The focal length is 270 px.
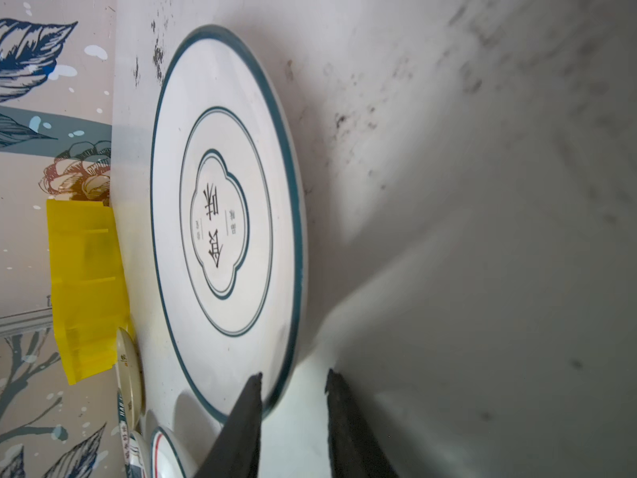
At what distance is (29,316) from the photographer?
700mm

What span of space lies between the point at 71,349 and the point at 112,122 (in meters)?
0.375

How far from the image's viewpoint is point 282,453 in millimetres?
127

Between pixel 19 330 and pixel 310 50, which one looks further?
pixel 19 330

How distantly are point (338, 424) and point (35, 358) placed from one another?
103.0cm

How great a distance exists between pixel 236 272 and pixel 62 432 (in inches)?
36.06

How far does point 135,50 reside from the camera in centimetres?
27.7

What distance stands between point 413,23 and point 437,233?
0.161 ft

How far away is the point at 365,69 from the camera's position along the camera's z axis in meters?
0.078

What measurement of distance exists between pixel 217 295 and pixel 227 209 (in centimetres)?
5.0

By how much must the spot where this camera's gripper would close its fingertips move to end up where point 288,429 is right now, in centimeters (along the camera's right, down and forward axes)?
(-0.5, 3.2, 2.7)

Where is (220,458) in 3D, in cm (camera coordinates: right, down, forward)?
(-2.2, 4.6, 5.9)

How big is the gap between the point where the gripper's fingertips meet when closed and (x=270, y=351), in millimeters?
23

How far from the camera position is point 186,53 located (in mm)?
127

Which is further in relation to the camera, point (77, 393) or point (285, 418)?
point (77, 393)

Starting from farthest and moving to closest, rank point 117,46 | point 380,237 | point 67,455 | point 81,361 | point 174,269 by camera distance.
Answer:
point 67,455 > point 81,361 > point 117,46 > point 174,269 > point 380,237

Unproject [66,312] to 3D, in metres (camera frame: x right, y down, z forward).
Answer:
(-0.386, 0.105, 0.377)

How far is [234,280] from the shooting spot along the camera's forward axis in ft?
0.445

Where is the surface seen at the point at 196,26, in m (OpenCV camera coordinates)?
(-0.077, -0.124, 0.159)

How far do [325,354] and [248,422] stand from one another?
37 millimetres

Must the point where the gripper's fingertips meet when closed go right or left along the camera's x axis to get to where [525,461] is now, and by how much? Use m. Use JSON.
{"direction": "right", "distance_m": 0.052}

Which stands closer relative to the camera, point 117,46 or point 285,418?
point 285,418

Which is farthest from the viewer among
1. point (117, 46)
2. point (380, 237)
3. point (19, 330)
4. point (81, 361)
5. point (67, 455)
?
point (19, 330)

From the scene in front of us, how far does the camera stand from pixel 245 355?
13.4 cm

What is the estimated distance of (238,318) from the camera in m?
0.136

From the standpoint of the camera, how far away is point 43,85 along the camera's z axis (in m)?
0.364

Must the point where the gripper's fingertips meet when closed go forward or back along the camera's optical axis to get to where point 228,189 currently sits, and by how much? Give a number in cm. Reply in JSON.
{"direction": "forward", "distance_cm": 3.7}
